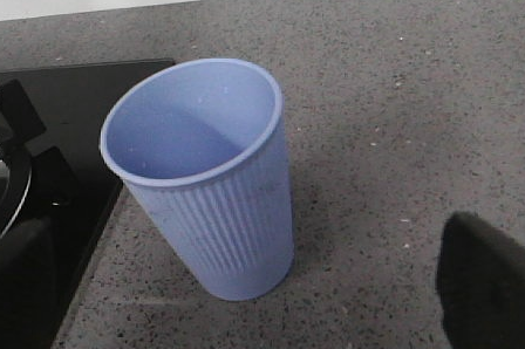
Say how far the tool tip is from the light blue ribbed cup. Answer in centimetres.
18 cm.
